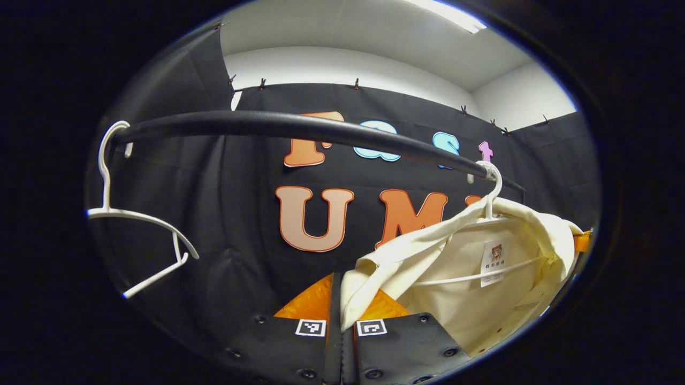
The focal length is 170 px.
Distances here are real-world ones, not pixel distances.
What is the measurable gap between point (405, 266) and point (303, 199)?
1.912 ft

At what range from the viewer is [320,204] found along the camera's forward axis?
68.9cm

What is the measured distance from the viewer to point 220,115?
7.1 cm

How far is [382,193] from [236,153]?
0.689 m

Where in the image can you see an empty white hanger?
[138,215]

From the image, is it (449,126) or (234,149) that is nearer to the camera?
(234,149)

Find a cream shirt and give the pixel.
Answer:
[470, 289]

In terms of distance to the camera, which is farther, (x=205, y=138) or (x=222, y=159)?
(x=222, y=159)

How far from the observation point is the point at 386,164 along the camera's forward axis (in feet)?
2.356

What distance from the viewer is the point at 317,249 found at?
0.666 m

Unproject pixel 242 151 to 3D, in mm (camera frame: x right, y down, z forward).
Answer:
(-465, -232, 676)

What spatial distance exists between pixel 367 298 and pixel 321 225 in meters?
0.599

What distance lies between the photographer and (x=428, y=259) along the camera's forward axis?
0.153 m

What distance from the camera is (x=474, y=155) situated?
0.754 m

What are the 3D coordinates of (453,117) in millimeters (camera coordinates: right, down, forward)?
(704, -553, 808)

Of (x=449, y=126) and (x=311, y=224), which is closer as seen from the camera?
(x=311, y=224)

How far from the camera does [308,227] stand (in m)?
0.676

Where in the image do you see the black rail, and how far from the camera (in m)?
[299,128], 0.093 m

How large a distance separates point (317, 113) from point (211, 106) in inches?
21.08

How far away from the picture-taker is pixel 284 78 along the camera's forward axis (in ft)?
2.625
